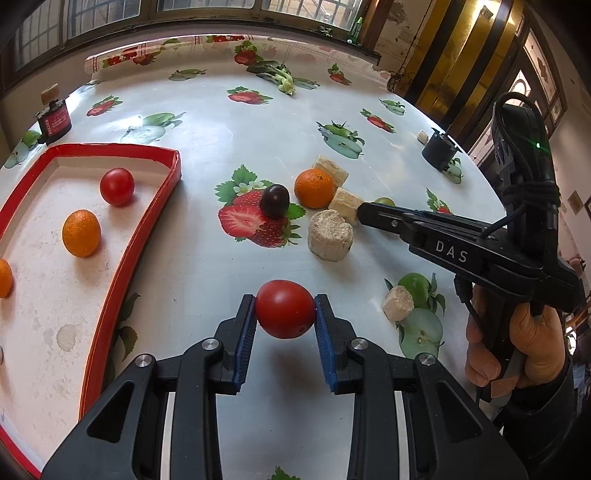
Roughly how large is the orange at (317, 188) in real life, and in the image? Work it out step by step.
Physical span ≈ 3.7 cm
Edge pixels: (294, 188), (335, 188)
Apparent span = 335 - 294 = 41 px
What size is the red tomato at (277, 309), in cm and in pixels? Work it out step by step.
Physical span ≈ 3.0 cm
Edge pixels: (255, 309), (315, 309)
Apparent span = 315 - 255 = 60 px
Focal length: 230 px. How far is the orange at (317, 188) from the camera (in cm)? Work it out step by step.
Depth = focal length * physical span / apparent span = 230 * 3.7 / 41 = 20.8 cm
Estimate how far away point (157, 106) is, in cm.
26.4
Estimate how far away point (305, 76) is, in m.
0.464
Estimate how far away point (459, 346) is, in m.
0.159
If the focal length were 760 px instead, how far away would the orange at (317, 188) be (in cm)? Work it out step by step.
Depth = focal length * physical span / apparent span = 760 * 3.7 / 41 = 68.6 cm
